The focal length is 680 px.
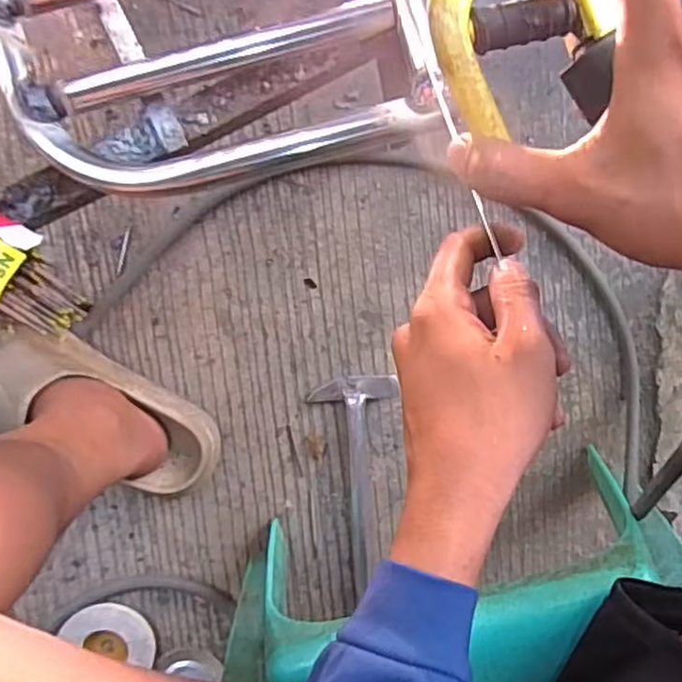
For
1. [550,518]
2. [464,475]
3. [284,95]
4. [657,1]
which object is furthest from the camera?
[550,518]

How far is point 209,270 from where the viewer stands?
2.379 feet

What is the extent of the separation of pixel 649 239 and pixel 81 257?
61.2 cm

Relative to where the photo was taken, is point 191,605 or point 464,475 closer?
point 464,475

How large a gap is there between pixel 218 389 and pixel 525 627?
40.7 centimetres

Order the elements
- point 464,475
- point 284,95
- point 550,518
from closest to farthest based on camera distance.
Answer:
point 464,475
point 284,95
point 550,518

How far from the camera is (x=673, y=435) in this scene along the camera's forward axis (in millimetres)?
683

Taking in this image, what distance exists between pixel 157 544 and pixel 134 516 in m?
0.037

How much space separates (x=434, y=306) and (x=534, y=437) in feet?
0.246

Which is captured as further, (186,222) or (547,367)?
(186,222)

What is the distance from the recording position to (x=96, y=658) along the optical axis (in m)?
0.317

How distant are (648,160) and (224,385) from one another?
55.6cm

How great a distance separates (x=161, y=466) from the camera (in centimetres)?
71.9

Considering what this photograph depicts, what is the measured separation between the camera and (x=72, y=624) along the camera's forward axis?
2.456 ft

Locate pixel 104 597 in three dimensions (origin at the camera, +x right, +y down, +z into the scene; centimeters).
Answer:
(-23.7, 26.8, 75.7)

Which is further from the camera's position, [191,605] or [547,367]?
[191,605]

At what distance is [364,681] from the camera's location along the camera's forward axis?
265 mm

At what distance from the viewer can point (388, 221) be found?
27.84 inches

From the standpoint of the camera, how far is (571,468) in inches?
27.95

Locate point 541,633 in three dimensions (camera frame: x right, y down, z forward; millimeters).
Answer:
(137, 197, 440)

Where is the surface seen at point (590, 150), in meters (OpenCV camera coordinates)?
(0.098, -0.074, 0.253)

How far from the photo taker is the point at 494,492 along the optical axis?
10.88 inches
